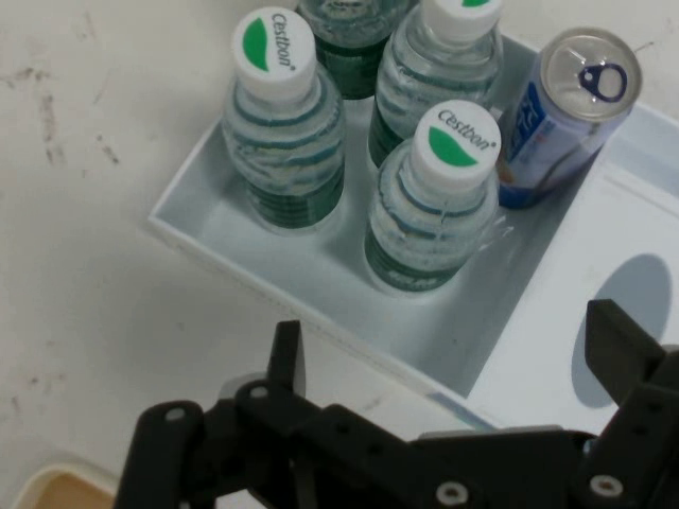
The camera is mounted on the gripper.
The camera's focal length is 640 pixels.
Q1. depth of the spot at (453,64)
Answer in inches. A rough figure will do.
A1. 11in.

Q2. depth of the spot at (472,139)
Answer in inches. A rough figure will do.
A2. 9in.

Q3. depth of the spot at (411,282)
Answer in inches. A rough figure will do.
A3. 14in.

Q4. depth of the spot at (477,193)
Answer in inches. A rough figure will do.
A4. 10in.

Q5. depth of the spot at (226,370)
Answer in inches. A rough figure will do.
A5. 16in.

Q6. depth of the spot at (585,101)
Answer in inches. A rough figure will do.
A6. 12in.

